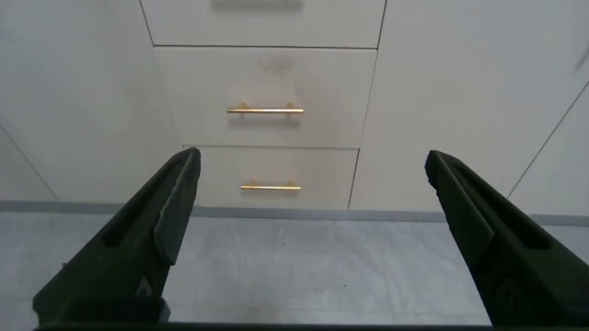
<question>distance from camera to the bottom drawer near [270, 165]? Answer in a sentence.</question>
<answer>Looking through the camera, the bottom drawer near [270, 165] is about 72.0 centimetres away.</answer>
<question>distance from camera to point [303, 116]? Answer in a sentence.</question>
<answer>Looking through the camera, point [303, 116] is about 62.0 centimetres away.</answer>
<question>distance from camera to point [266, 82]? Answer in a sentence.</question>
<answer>Looking through the camera, point [266, 82] is about 57.0 centimetres away.</answer>
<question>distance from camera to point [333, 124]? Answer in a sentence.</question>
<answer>Looking through the camera, point [333, 124] is about 63.4 centimetres away.</answer>
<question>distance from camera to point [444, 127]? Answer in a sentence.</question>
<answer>Looking through the camera, point [444, 127] is about 63.7 centimetres away.</answer>
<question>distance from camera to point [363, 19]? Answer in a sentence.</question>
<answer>Looking through the camera, point [363, 19] is about 49.0 centimetres away.</answer>
